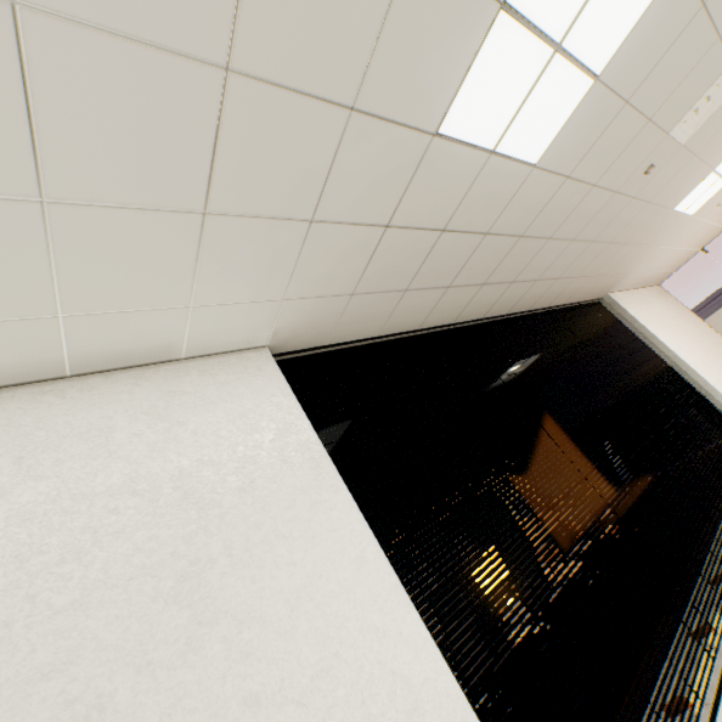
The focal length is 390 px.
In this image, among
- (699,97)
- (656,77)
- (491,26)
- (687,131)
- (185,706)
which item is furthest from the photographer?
(687,131)

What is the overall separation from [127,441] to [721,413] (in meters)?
7.01

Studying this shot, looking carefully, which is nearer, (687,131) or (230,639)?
(230,639)

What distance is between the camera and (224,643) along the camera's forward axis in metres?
1.41

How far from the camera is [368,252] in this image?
227 cm

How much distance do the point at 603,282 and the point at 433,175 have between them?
4.70 meters

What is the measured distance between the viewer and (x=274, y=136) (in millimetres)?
1460

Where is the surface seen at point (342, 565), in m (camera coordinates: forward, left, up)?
(1.76, 0.08, -0.93)

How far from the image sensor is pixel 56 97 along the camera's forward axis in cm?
107

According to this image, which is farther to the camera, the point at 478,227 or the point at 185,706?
the point at 478,227

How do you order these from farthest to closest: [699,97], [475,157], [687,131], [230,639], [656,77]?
[687,131] > [699,97] > [656,77] > [475,157] > [230,639]

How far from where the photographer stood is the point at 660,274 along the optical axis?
7308 millimetres

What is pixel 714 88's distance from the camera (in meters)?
2.91

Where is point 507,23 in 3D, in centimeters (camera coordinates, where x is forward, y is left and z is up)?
(161, -60, 139)

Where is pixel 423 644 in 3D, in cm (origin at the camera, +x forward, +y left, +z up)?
(168, -27, -124)

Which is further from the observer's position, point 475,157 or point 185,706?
point 475,157

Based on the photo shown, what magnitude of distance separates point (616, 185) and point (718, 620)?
344 centimetres

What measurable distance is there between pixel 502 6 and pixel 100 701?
282cm

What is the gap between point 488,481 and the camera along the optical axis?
106 inches

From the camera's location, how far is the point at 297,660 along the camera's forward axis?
1.46m

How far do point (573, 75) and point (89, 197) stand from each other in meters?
2.34

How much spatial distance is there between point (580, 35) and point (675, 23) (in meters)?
0.81

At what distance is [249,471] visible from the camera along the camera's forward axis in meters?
1.88
